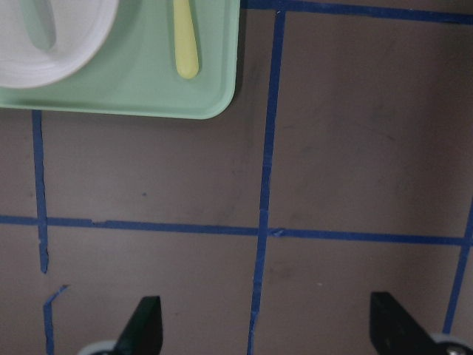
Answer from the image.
> Does the TCP fall short of the tray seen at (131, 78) after 300 millimeters along its heading?
No.
> The plate seen at (84, 22), relative to the gripper: left side or right side?
left
> How far does the hand need to go straight ahead to be even with the plate seen at (84, 22) in millimeters?
185
> Is the tool tip left of the tray?
No.
> up or down in the cam view to aim at the plate seen at (84, 22)
up
